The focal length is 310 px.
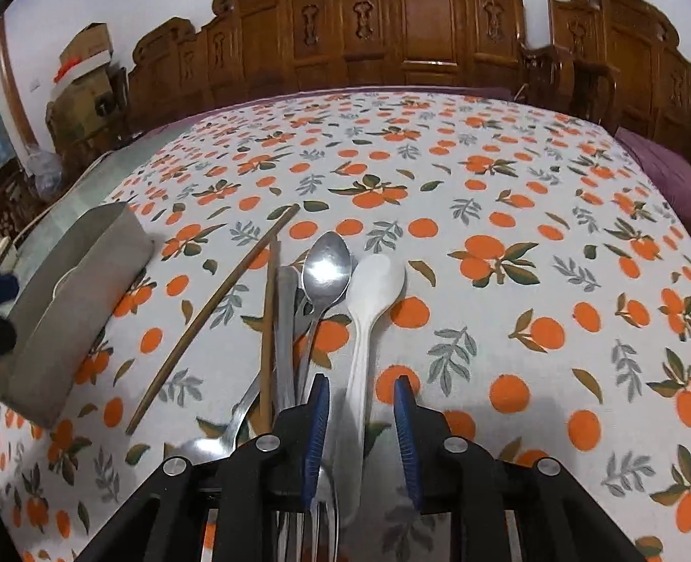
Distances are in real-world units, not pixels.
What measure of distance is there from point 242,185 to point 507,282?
0.874ft

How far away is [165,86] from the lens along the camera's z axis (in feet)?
4.176

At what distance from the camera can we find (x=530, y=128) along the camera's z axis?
34.0 cm

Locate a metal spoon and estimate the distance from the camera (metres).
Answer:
[327,267], 0.175 metres

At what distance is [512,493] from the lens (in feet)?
0.186

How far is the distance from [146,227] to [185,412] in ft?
0.793

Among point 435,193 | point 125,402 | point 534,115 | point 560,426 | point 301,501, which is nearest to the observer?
point 301,501

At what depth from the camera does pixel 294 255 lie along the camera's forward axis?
211 mm

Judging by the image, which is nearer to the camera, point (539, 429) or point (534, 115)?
point (539, 429)

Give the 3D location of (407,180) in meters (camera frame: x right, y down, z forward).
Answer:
(0.053, -0.089, 0.259)

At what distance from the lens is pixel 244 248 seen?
8.95 inches

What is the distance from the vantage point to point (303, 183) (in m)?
0.282

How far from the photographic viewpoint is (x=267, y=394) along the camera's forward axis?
0.139 meters

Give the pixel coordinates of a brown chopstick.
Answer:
[209, 309]

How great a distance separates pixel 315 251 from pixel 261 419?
0.320 feet

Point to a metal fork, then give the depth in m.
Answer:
(315, 546), 0.091 m

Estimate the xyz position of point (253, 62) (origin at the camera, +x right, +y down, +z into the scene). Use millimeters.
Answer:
(-424, -997, 1098)

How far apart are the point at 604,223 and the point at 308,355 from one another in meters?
0.260

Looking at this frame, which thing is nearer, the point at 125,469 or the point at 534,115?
the point at 125,469

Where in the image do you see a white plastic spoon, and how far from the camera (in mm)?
(373, 292), 162 mm

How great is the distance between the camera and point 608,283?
0.506ft
